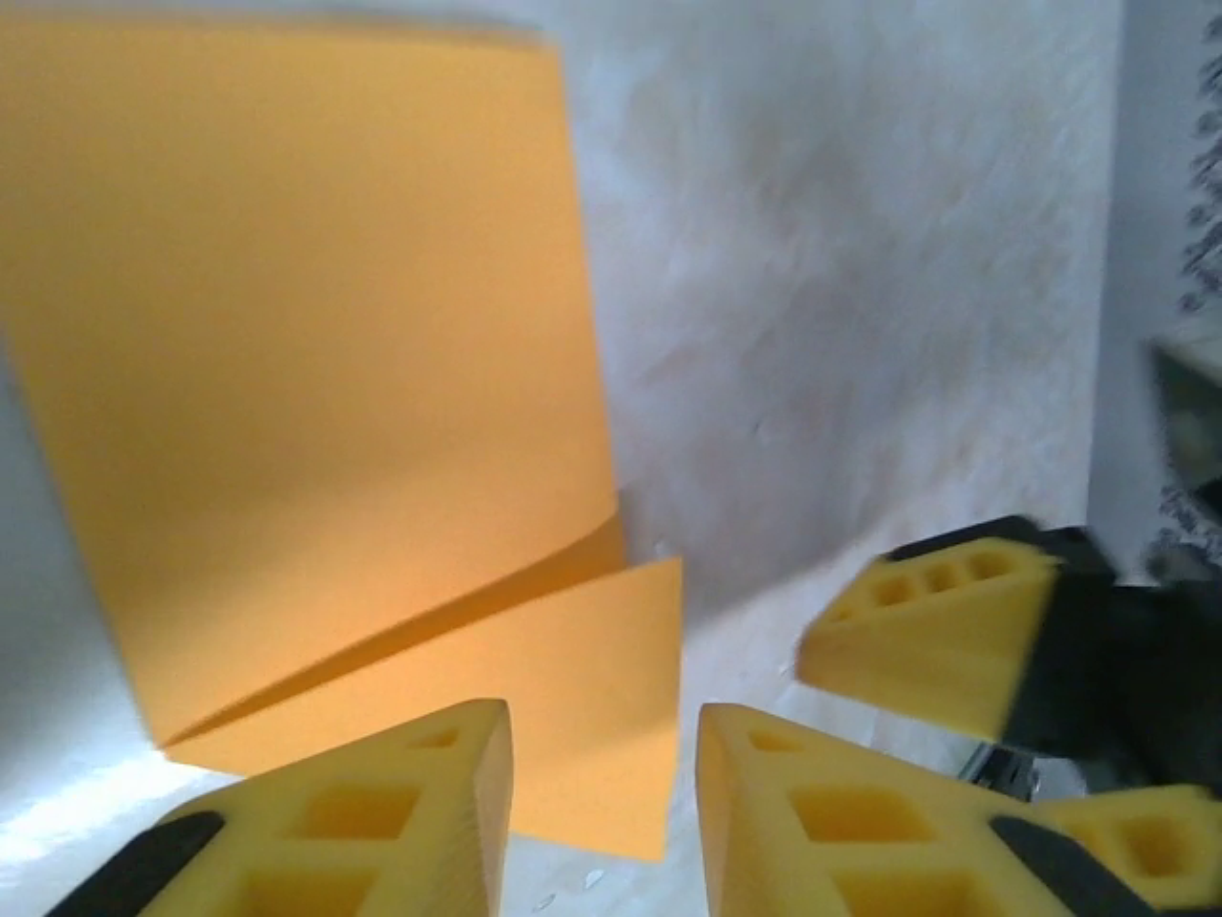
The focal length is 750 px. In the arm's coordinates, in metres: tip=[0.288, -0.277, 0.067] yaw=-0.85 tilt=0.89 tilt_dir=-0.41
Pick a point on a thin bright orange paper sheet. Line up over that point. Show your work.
Thin bright orange paper sheet: at (294, 287)
Where the gripper would land: (367, 635)
Gap right in the image ~ -0.010 m
Gap up in the image ~ 0.058 m
Image right, in the arm's axes = (cos(yaw), sin(yaw)) = (cos(-0.85), sin(-0.85)) = (0.660, -0.751)
Image up, in the arm's axes = (-sin(yaw), cos(yaw)) = (0.751, 0.660)
Move = gap right * image right + gap up * image up = -0.010 * (0.660, -0.751) + 0.058 * (0.751, 0.660) = (0.037, 0.046) m
Target = tip + move = (0.288, -0.277) + (0.037, 0.046) = (0.325, -0.231) m
Length of the move = sqrt(0.037**2 + 0.046**2) = 0.059 m
Lined up already (within 0.02 m)? 0.059 >= 0.02, so no
